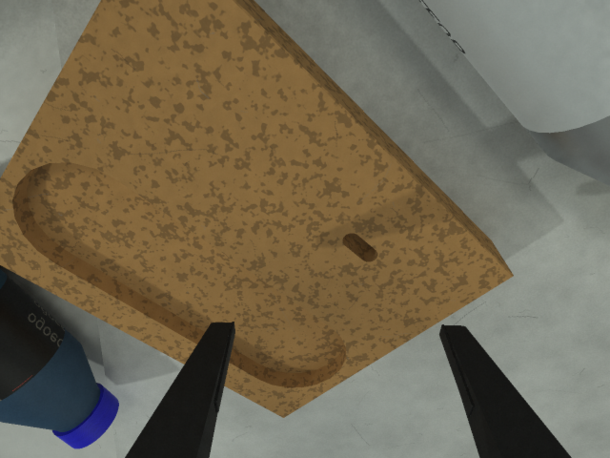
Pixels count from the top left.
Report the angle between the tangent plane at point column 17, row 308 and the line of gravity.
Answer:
7 degrees
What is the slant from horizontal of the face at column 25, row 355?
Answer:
65 degrees
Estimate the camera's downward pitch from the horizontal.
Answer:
56 degrees
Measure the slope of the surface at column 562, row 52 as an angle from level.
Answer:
26 degrees
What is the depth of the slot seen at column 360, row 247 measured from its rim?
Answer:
1 centimeter
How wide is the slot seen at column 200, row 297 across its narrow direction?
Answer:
5 centimeters
